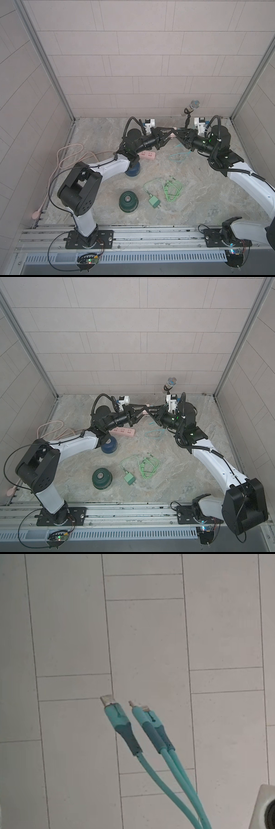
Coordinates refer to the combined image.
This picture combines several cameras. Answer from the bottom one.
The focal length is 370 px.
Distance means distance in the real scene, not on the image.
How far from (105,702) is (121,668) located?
59 mm

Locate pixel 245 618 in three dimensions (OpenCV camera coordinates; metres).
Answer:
(0.185, -0.116, 0.627)

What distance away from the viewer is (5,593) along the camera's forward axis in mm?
679

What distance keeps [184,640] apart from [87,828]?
33.6cm

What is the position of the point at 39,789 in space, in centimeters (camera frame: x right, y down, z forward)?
(-15.3, 15.4, 64.0)

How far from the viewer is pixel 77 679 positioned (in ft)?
2.146

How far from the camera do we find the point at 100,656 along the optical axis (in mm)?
654

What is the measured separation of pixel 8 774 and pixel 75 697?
0.508 feet

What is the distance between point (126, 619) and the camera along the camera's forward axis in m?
0.655

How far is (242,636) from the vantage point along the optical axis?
624 millimetres

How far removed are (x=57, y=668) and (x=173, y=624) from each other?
198 millimetres

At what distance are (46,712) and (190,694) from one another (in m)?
0.232

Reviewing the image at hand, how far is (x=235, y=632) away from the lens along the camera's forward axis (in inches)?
24.67

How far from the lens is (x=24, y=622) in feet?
2.204

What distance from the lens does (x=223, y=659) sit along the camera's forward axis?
2.048 feet

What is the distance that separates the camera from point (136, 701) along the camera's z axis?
638 mm

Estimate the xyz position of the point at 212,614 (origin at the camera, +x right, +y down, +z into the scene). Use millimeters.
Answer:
(129, -119, 636)
